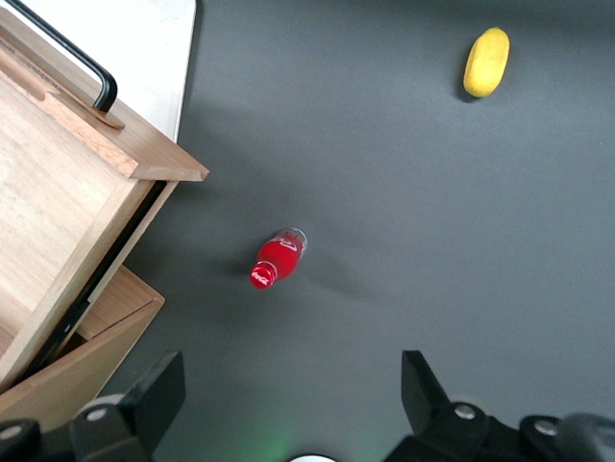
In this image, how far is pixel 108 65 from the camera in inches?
22.86

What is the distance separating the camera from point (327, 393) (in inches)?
25.58

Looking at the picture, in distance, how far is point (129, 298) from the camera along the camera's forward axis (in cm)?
58.3

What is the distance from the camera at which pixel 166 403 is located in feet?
0.410

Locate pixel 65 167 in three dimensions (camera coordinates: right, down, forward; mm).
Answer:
(-262, -68, 391)

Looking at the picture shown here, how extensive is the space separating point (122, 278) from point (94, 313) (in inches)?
4.47

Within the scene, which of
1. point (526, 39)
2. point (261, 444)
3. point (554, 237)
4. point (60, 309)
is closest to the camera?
point (60, 309)

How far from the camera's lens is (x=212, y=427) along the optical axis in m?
0.686

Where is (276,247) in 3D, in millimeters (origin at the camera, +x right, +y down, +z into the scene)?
(-46, 21, 480)

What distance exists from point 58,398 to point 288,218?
1.263ft

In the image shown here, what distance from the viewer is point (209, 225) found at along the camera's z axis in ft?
2.014

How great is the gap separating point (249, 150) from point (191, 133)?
9.7 centimetres

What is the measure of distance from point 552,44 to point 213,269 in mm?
612

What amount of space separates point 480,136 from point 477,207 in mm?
106

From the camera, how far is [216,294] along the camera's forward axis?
25.00 inches

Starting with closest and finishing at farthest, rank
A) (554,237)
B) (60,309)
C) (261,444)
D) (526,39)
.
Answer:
(60,309) < (526,39) < (554,237) < (261,444)

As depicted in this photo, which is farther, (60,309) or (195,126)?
(195,126)

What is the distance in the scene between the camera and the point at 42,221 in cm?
40.7

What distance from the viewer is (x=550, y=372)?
1.982 ft

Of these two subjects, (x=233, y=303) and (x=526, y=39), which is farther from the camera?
(x=233, y=303)

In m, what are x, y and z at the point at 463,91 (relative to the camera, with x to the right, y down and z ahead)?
(0.222, -0.204, 0.539)

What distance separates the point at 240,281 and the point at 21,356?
317 mm
